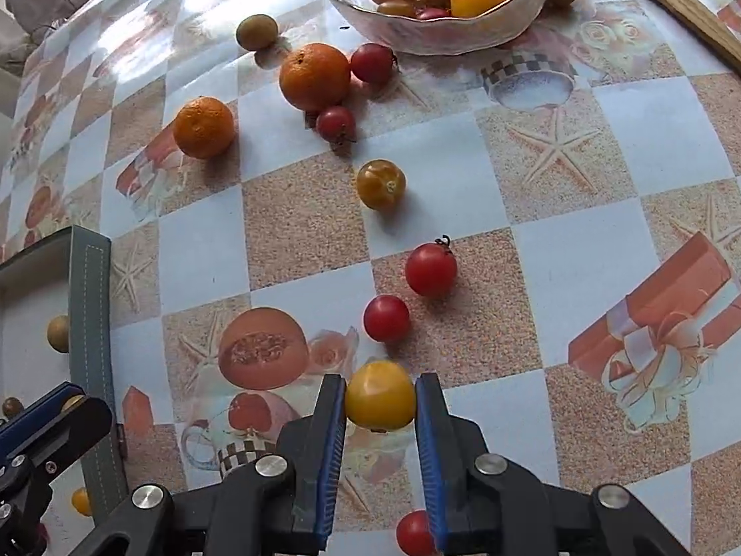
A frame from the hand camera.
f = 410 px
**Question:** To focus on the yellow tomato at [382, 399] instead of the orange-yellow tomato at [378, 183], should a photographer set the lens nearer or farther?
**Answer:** nearer

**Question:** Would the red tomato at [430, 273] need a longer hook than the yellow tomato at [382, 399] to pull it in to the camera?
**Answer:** yes

